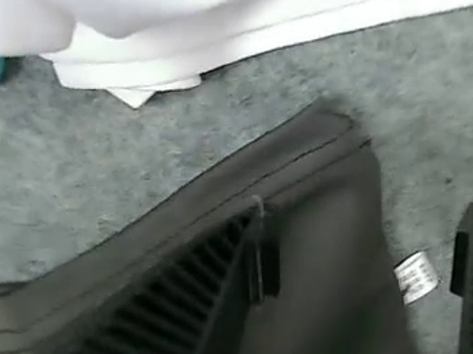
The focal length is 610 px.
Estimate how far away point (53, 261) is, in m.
0.204
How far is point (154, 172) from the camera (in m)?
0.195
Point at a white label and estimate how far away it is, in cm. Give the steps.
Position in the image: (415, 274)
Endpoints: (399, 285), (433, 268)
Span in the image = sqrt((433 - 399)^2 + (285 - 268)^2) = 38 px
Real span: about 1.3 cm
Depth = focal length * real span / span in the image = 610 * 1.3 / 38 = 20.9 cm
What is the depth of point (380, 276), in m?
0.197
